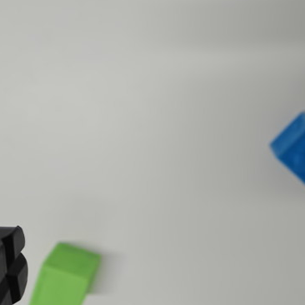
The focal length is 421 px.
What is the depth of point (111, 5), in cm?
43.0
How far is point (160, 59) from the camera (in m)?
0.441
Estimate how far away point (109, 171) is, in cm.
47.9
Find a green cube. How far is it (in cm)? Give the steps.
Location: (64, 281)
Edges: (40, 271), (89, 290)
Apparent span = sqrt((89 - 40)^2 + (290 - 271)^2) = 53 px
Physical span ≈ 5.5 cm
Depth = focal length * physical span / apparent span = 421 * 5.5 / 53 = 43.7 cm
